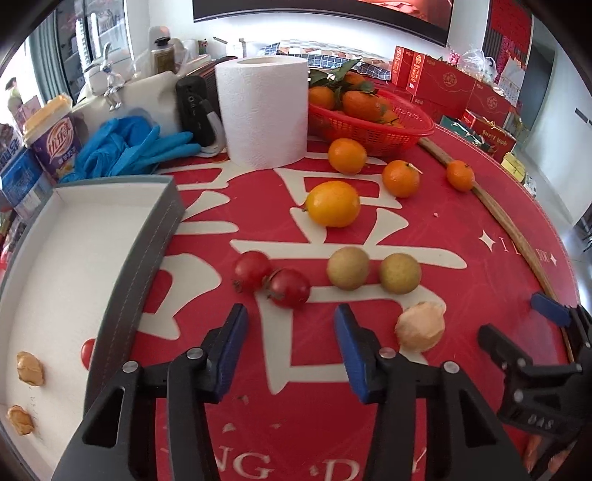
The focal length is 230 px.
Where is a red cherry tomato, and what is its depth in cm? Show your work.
Pixel: (254, 266)
Endpoints: (252, 251), (252, 292)
Apparent size = 292 - 251 = 41 px
Real size ≈ 2.3 cm
Depth = focal length × real size / apparent size = 230 × 2.3 / 41 = 12.9 cm
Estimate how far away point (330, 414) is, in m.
0.097
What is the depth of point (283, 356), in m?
0.115
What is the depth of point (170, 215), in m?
0.147
